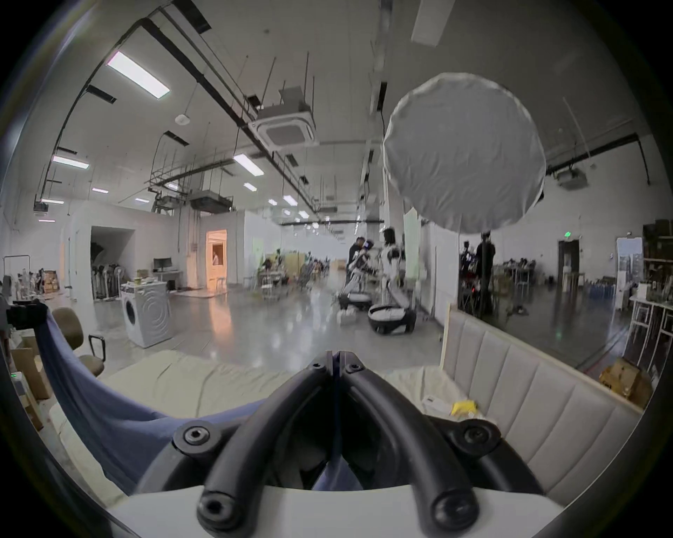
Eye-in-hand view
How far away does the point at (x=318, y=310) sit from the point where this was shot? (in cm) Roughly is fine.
437cm.
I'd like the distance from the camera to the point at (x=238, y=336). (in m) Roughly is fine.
Approximately 2.81m.
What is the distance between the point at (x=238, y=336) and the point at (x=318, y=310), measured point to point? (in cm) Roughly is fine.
The distance is about 195cm.
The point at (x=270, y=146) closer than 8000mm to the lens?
yes
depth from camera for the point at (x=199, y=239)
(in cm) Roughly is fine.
694cm, roughly.
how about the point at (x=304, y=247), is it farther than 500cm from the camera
yes
